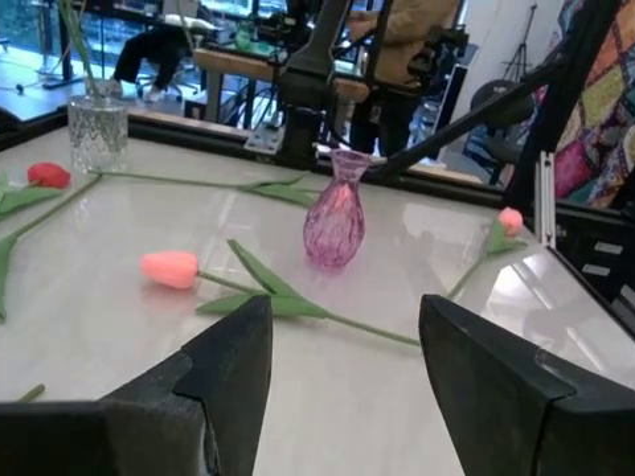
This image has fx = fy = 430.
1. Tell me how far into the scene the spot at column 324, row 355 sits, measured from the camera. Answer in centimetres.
31.4cm.
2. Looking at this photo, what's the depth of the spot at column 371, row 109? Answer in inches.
77.1in.
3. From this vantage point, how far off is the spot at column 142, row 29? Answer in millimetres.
3559mm.
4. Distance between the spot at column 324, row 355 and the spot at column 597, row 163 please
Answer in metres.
2.837m.
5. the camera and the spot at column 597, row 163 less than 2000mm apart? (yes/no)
No.
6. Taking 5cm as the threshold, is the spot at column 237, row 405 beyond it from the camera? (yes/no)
Yes.
